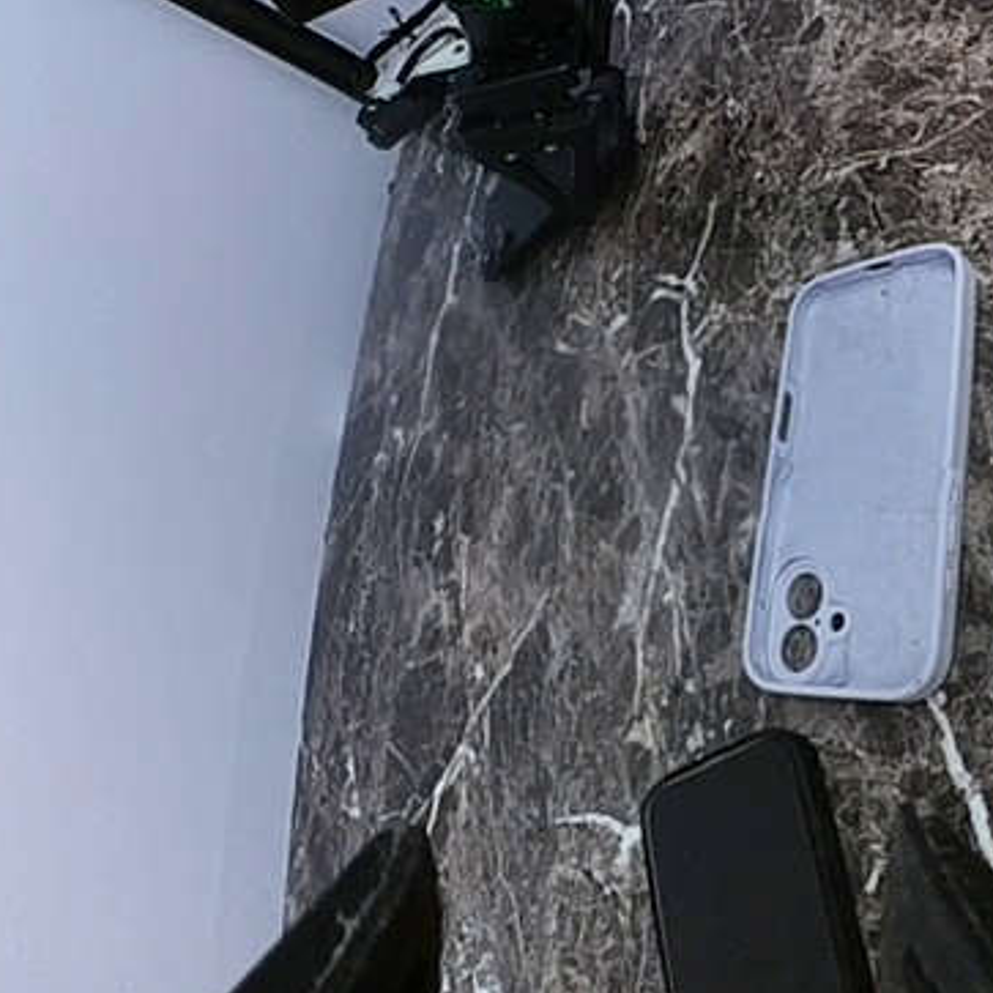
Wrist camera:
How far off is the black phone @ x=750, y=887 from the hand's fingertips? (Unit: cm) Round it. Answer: 20 centimetres
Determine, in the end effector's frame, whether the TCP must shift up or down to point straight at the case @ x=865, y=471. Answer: down
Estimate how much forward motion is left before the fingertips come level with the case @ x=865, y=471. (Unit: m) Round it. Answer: 0.20 metres
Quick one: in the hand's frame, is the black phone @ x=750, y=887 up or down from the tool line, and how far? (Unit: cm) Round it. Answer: down 17 centimetres
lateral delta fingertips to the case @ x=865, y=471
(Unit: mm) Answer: right 71 millimetres
